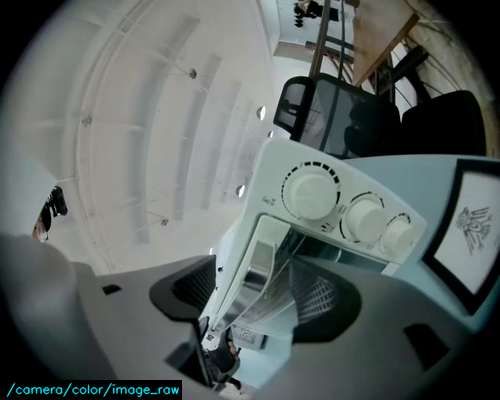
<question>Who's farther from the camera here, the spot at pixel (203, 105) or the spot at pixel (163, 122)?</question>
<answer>The spot at pixel (203, 105).</answer>
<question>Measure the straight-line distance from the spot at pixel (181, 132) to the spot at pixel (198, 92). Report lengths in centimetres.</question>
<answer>About 120 cm.</answer>
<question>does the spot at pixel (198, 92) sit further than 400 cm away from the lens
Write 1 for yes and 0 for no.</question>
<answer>0</answer>
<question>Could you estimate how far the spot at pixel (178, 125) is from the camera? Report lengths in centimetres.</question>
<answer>About 240 cm.</answer>
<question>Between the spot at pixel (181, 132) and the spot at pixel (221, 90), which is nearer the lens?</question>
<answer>The spot at pixel (181, 132).</answer>
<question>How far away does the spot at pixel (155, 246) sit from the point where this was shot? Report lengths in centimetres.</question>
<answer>About 264 cm.</answer>
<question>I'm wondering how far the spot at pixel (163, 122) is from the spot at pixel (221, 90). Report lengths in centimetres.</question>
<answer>About 227 cm.</answer>
